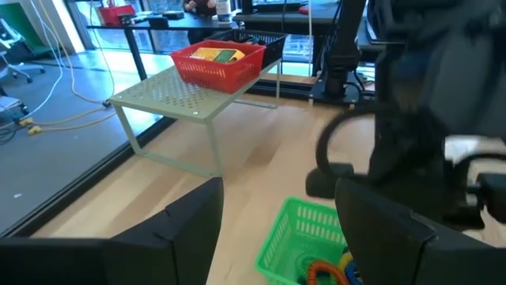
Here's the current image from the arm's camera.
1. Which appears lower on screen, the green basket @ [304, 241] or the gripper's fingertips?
the green basket @ [304, 241]
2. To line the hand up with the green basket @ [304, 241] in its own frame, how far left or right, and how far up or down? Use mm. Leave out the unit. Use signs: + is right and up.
[59, -196]
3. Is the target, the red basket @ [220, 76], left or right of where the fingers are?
left
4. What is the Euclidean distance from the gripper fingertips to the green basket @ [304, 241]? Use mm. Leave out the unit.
285
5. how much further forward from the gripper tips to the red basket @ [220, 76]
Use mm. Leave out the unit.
353
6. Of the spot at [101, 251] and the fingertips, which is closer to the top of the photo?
the fingertips
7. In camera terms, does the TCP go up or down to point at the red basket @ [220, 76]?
up
